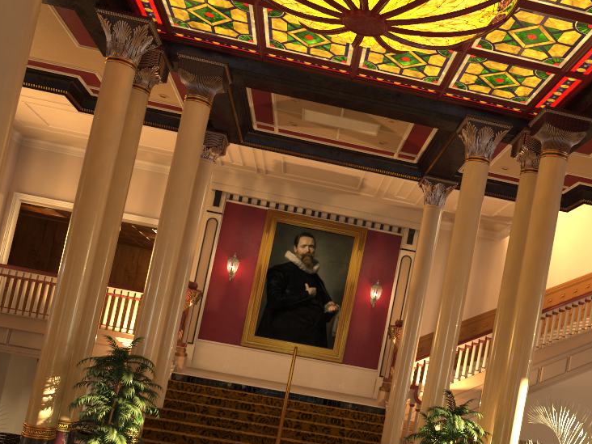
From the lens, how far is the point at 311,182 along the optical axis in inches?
668

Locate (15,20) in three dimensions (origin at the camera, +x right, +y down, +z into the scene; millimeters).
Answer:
(-1494, -1054, 4163)

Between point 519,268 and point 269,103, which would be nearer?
point 519,268

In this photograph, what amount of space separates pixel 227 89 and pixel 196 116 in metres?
1.27

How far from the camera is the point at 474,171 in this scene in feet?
32.0

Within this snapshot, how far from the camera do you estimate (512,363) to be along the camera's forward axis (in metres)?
8.49

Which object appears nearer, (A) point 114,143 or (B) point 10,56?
(B) point 10,56

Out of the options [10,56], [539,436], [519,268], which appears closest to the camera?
[10,56]

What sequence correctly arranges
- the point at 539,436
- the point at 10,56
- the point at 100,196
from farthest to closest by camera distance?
the point at 539,436 > the point at 100,196 > the point at 10,56

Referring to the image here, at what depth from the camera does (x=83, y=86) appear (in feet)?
43.3

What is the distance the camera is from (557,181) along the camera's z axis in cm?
888

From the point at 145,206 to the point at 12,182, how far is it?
3166 millimetres

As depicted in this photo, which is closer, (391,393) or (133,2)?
(133,2)

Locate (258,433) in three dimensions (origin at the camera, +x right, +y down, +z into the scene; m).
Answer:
(-0.62, 3.68, 12.04)

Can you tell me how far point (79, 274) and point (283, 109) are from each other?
4.84 metres

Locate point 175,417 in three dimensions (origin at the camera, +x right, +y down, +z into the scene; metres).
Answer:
(-2.04, 3.38, 12.15)

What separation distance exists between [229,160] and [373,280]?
4.57 meters

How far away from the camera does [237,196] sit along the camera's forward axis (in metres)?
18.0

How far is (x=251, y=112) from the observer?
12.5m

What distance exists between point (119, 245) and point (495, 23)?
1785 centimetres

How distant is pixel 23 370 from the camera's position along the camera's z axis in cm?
1994

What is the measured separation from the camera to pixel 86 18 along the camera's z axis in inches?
376

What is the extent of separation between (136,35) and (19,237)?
503 inches
